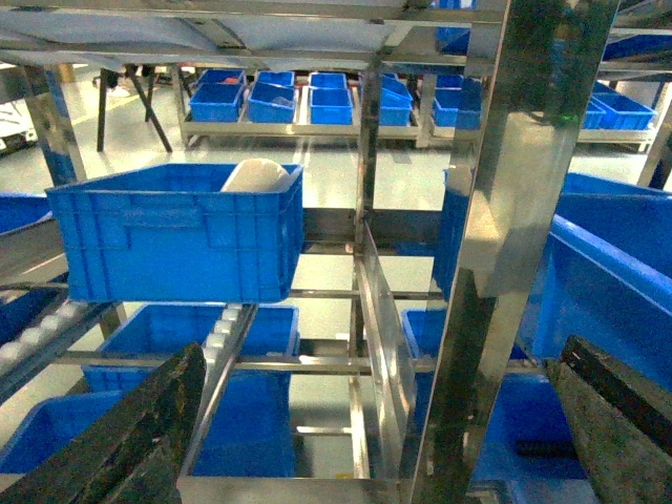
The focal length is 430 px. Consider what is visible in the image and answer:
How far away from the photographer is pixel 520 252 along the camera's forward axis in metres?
0.190

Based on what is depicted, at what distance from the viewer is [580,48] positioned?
14.9 centimetres

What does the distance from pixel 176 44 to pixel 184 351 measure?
58.7 cm

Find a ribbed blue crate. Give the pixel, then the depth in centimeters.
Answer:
[174,235], 57.5 centimeters

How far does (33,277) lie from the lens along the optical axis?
800 mm

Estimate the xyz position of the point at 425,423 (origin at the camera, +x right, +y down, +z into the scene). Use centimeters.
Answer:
(4.5, 9.5, 24.9)

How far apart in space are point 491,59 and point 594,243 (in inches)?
10.64

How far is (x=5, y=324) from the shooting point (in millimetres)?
876

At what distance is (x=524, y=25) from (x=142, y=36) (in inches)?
20.16

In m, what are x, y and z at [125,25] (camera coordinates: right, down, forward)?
(-0.233, -0.247, 0.440)

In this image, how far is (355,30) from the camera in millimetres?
461

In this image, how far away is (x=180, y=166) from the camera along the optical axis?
0.952m

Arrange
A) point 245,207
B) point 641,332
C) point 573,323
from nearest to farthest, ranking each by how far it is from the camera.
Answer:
point 641,332, point 573,323, point 245,207

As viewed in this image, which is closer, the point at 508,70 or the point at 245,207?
the point at 508,70

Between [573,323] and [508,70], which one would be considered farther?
[573,323]

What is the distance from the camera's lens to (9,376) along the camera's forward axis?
475mm

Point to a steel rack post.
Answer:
(513, 242)

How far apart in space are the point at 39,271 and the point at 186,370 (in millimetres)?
926

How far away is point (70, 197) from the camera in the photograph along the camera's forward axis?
55.4cm
